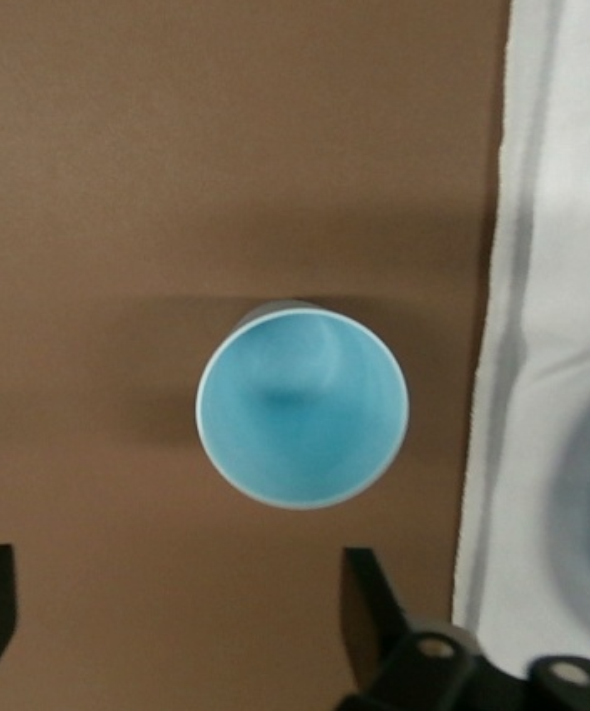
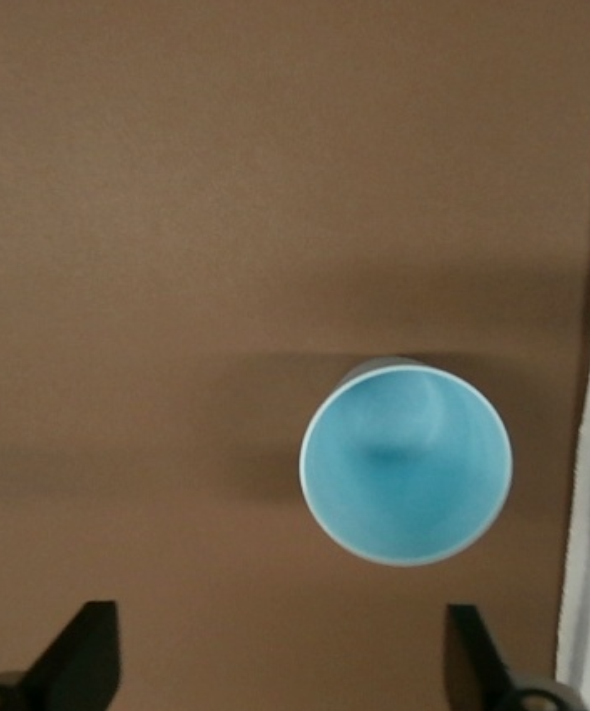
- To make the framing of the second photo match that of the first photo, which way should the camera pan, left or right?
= right
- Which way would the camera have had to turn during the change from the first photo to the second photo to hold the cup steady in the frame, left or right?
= right
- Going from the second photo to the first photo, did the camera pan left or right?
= right
